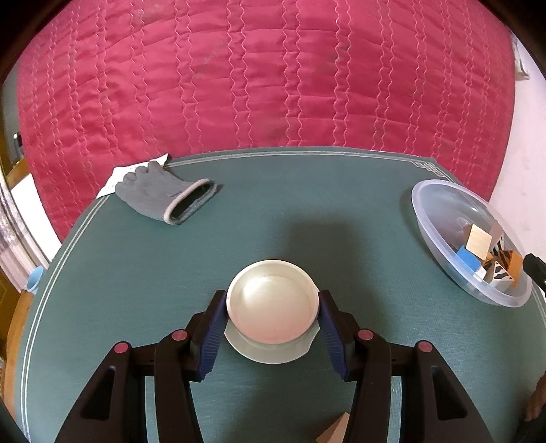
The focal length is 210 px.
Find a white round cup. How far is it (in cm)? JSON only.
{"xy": [272, 302], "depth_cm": 10.7}
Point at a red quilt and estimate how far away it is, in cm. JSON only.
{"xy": [260, 73], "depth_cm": 29.4}
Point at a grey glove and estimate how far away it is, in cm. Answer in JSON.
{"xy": [150, 189], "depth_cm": 25.6}
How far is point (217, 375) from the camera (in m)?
0.116
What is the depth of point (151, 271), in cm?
17.9
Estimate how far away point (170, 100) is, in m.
0.300
